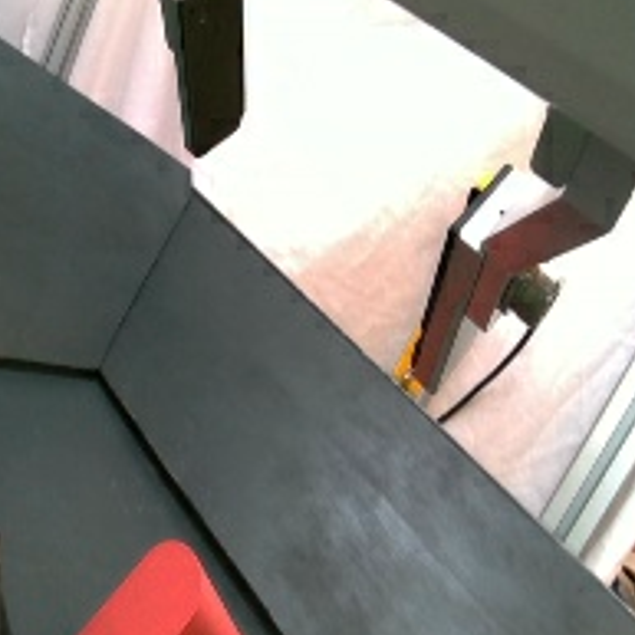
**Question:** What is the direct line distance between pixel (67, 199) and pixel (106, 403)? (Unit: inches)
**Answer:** 5.7

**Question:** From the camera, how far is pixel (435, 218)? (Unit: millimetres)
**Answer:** 581

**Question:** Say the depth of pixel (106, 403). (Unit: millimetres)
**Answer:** 458

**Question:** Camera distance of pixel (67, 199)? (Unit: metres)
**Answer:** 0.459

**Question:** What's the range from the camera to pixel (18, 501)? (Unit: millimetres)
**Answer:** 305

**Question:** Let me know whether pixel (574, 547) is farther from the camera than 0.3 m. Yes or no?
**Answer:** Yes.

